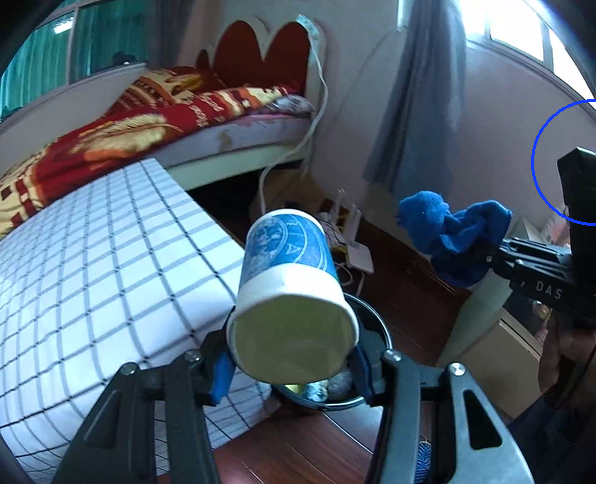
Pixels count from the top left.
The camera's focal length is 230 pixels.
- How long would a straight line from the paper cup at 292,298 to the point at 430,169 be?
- Roughly 0.653 meters
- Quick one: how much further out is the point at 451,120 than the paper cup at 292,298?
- Roughly 0.342 meters
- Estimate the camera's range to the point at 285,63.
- Roughly 0.806 meters
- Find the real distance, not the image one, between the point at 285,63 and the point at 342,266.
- Roughly 0.988 meters
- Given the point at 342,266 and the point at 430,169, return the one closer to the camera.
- The point at 430,169
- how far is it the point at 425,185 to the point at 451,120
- Roughly 0.216 meters
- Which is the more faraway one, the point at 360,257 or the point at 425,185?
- The point at 360,257
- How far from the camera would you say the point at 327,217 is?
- Roughly 1.059 meters
